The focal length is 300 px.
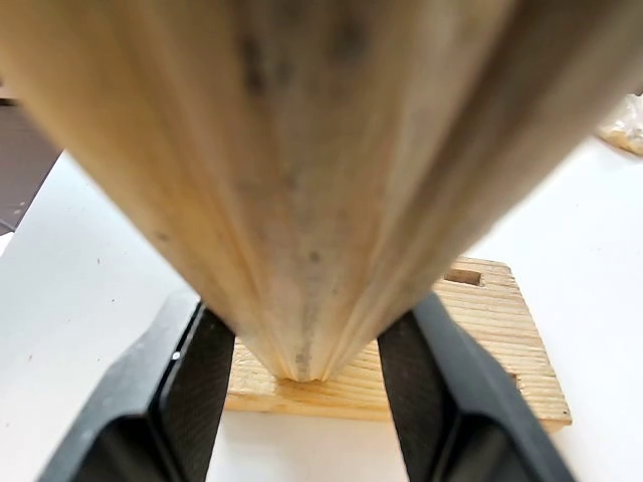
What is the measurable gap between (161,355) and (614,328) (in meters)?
0.372

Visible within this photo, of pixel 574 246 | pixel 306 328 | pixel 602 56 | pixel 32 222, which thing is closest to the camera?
pixel 602 56

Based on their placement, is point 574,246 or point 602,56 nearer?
point 602,56

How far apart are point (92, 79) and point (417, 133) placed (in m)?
0.039

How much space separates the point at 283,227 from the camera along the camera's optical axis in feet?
0.158

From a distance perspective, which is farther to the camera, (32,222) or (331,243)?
(32,222)

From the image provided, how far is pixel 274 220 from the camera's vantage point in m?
0.047

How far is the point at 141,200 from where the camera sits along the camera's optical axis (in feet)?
0.152

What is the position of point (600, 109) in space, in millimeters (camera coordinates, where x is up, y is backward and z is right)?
(19, -39, 37)

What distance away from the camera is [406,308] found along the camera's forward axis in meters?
0.070

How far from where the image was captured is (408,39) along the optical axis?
33 millimetres

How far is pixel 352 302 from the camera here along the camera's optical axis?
64 millimetres

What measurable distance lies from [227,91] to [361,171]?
19mm

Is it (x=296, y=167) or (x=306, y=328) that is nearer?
(x=296, y=167)

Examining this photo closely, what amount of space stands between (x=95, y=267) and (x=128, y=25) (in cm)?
25.2

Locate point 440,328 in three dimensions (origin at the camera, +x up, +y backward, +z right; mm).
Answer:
(-15, -65, 27)

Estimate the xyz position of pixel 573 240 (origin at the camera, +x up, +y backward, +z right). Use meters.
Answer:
(0.020, -0.341, 0.288)

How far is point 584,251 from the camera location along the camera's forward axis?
13.06 inches

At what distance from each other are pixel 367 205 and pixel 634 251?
46.5 cm

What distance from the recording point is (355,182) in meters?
0.042

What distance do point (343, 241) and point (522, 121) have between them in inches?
1.11

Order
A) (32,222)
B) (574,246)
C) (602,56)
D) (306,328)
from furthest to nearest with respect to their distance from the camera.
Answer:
(574,246)
(32,222)
(306,328)
(602,56)

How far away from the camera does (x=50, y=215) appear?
0.257 m
